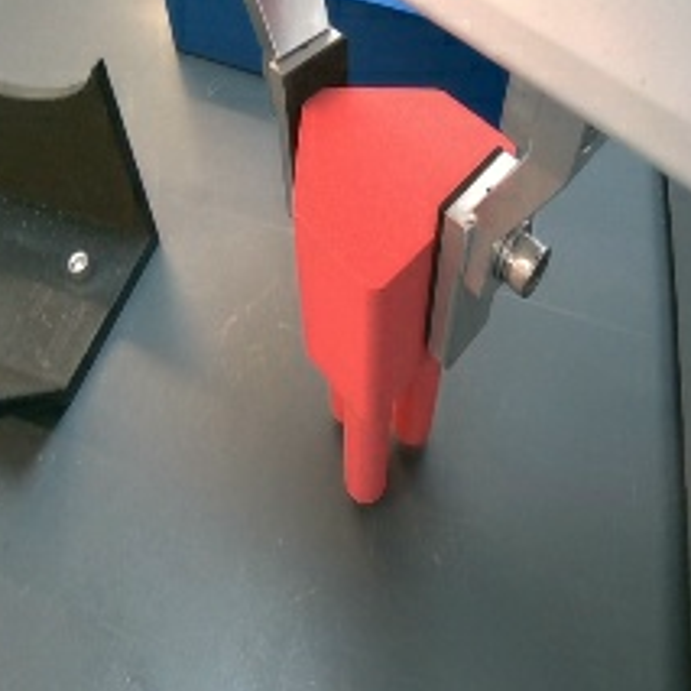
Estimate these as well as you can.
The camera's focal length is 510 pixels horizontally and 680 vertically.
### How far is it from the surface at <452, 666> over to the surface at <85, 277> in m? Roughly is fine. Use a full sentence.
Measured in 3D, the distance from the surface at <452, 666> to the surface at <85, 277> is 0.21 m.

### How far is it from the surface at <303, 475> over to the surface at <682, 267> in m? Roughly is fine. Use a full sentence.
Measured in 3D, the distance from the surface at <303, 475> to the surface at <682, 267> is 0.19 m.

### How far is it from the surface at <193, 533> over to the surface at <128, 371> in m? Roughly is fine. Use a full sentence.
Measured in 3D, the distance from the surface at <193, 533> to the surface at <128, 371> is 0.07 m.

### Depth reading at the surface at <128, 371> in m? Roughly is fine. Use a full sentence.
The distance from the camera to the surface at <128, 371> is 0.23 m.

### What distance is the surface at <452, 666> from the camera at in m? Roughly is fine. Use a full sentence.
The range from the camera to the surface at <452, 666> is 0.17 m.

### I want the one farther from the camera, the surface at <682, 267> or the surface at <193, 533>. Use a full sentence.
Of the surface at <682, 267> and the surface at <193, 533>, the one sitting further away is the surface at <682, 267>.

